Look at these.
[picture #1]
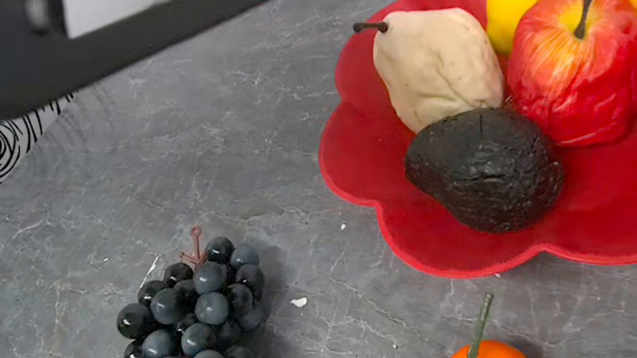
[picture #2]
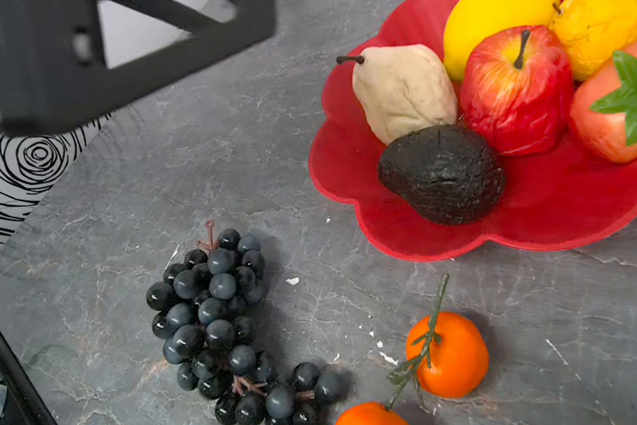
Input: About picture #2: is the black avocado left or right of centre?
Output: Right.
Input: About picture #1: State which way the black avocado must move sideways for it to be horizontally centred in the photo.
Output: Left.
